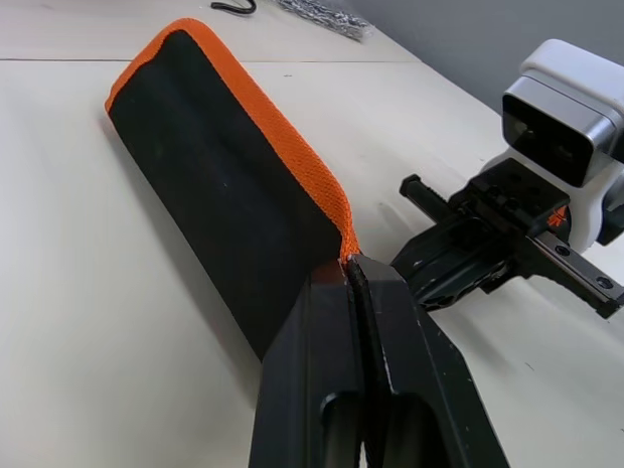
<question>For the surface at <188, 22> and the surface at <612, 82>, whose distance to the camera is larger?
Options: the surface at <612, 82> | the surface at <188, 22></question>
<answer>the surface at <188, 22></answer>
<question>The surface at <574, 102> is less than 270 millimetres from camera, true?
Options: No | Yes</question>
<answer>Yes</answer>
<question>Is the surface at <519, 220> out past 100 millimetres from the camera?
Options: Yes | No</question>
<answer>Yes</answer>
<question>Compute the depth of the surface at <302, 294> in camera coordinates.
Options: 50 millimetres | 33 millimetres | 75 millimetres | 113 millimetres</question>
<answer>75 millimetres</answer>
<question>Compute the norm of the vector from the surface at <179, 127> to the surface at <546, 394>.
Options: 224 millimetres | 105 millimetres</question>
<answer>224 millimetres</answer>
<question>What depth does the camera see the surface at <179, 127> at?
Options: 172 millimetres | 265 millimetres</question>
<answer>172 millimetres</answer>
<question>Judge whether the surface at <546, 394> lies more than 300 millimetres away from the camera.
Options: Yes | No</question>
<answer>No</answer>
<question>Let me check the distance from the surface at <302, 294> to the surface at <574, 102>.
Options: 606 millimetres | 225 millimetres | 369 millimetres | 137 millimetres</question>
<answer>137 millimetres</answer>
